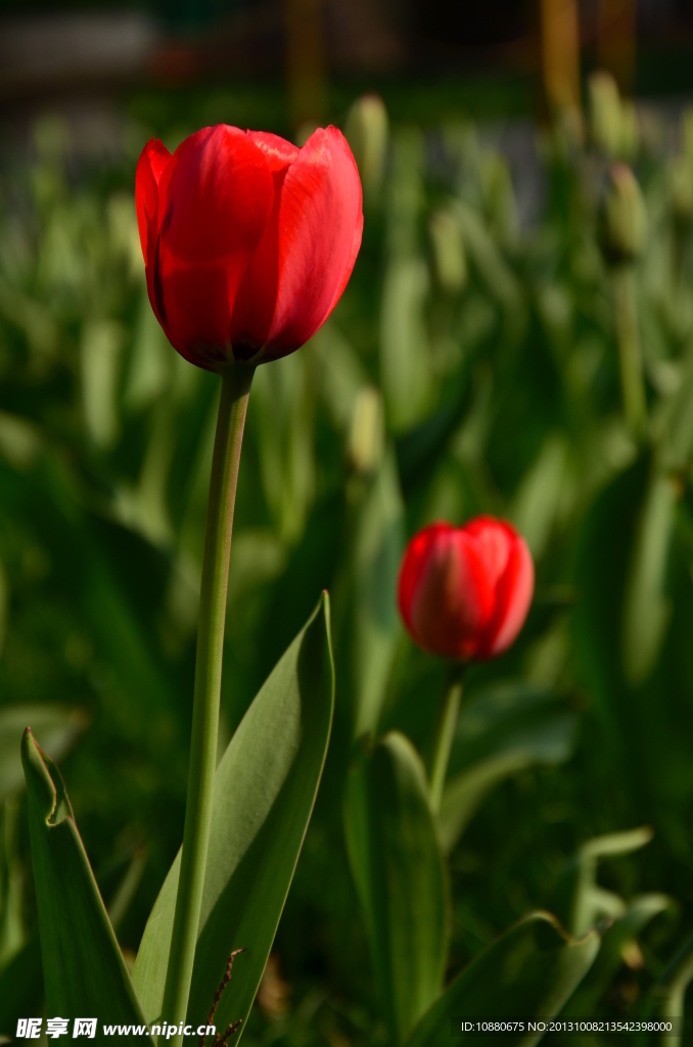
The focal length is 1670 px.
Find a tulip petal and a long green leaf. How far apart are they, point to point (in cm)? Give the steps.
Tulip petal: at (206, 237), depth ≈ 41.9 cm
Long green leaf: at (252, 831), depth ≈ 50.2 cm
Offset in the image plane ≈ 16.4 cm
Depth offset = 50.2 − 41.9 = 8.3 cm
Straight-line distance = √(offset in the image plane² + depth offset²) = √(16.4² + 8.3²) = 18.4 cm
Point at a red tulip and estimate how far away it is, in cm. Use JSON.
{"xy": [246, 238], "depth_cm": 42.2}
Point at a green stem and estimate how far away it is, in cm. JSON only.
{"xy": [209, 689], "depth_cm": 43.9}
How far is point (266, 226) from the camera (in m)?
0.423
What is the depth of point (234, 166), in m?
0.416
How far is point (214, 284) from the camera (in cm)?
42.2
